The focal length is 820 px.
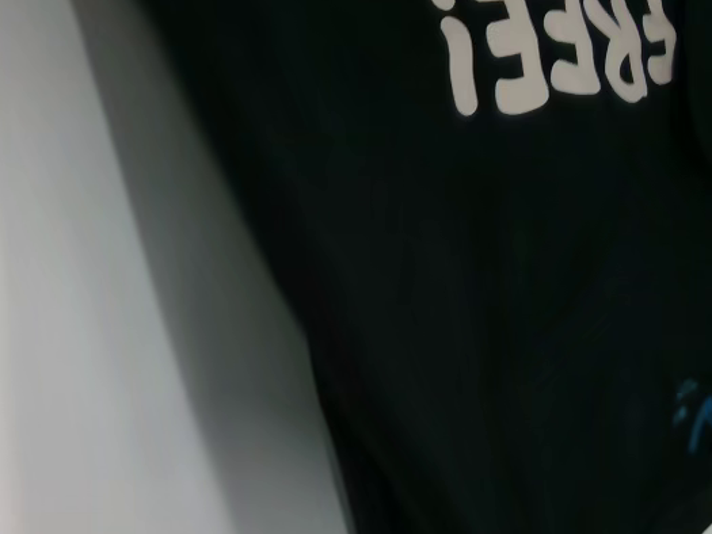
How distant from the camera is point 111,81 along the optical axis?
8.36 inches

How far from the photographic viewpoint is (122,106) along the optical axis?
21.3cm

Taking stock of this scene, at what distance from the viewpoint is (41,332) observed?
190mm

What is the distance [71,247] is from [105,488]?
0.058 metres

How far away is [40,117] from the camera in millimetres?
199

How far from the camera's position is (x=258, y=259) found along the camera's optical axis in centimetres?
23.1

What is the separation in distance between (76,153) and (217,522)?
0.098 metres

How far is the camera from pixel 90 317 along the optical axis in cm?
19.7

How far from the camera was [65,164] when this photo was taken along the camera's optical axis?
20.1 centimetres

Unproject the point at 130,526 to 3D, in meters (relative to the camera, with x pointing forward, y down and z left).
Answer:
(0.194, 0.061, 0.053)

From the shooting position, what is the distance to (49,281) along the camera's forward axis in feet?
0.634

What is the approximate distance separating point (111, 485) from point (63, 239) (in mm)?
59

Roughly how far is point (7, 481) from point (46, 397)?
0.065 ft

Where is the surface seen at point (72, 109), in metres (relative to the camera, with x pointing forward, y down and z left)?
(0.205, -0.039, 0.069)

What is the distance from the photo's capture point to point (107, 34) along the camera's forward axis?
0.214m

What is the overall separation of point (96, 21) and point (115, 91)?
0.018m

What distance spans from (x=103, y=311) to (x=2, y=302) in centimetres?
2.3

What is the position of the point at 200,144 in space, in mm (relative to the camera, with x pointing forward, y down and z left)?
(226, -33, 42)
